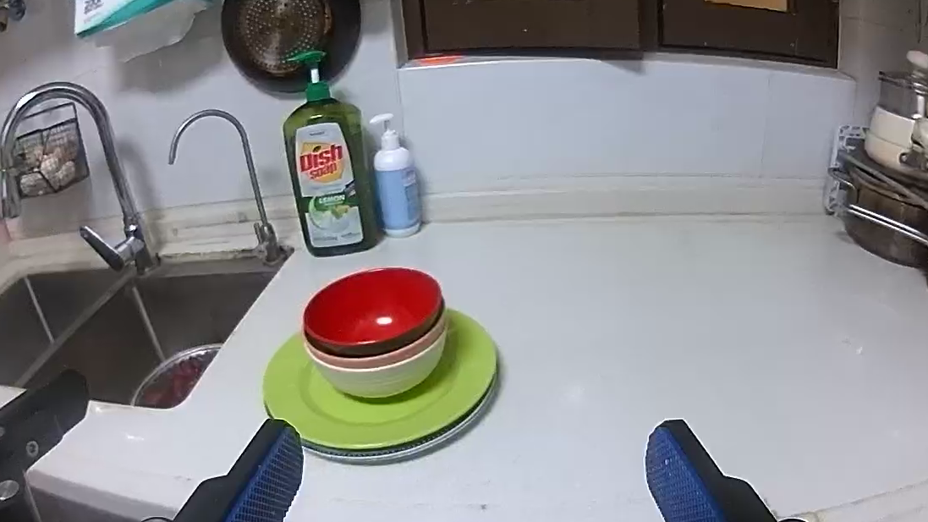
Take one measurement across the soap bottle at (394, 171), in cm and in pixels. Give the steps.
Real size ≈ 18.3 cm
Edge pixels: (388, 113), (402, 236)
Apparent size = √((402 - 388)² + (236 - 113)²) = 124 px
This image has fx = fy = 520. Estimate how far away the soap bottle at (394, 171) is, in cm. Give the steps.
Distance = focal length × real size / apparent size = 520 × 18.3 / 124 = 76.7 cm
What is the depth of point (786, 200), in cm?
76.3
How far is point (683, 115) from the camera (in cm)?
72.6
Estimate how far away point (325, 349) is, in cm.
40.1
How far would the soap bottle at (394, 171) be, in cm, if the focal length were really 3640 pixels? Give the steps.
Distance = focal length × real size / apparent size = 3640 × 18.3 / 124 = 537.2 cm
